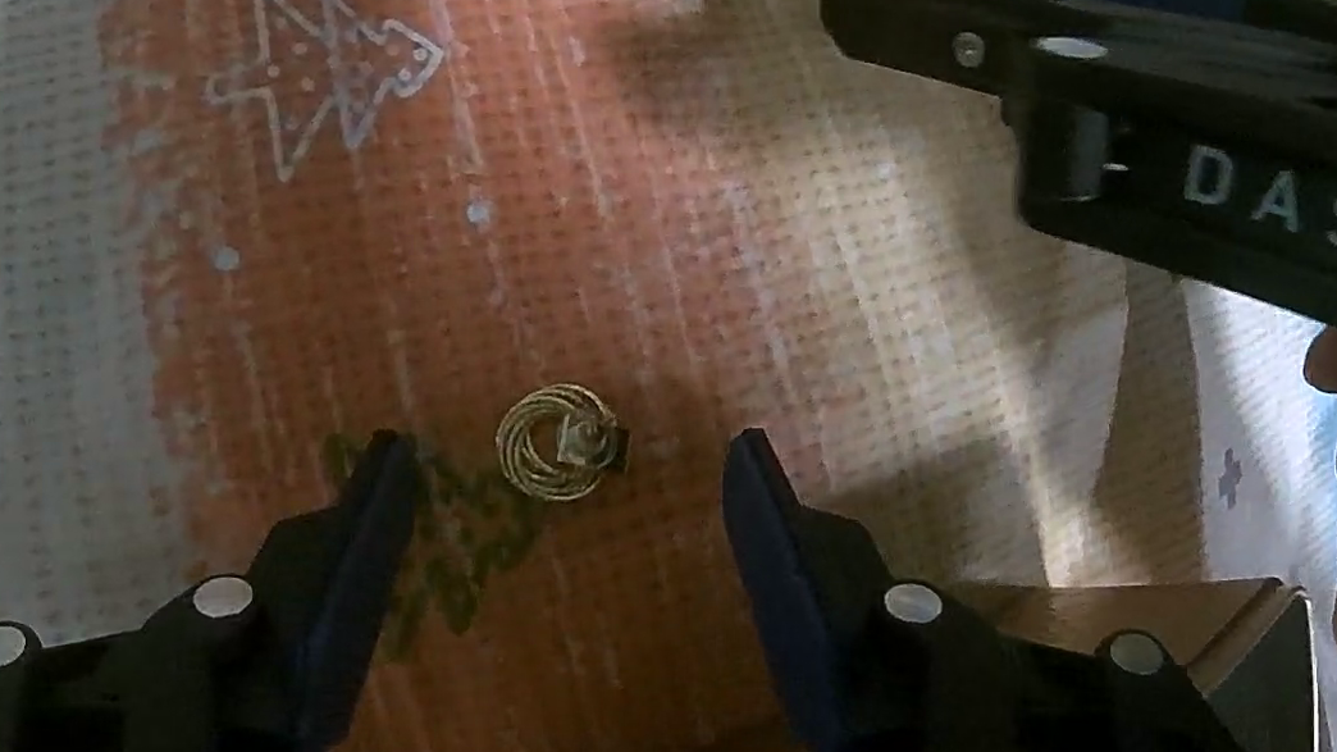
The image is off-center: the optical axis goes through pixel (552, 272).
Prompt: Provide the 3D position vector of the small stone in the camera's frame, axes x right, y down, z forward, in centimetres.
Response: [-0.2, 3.3, 12.8]

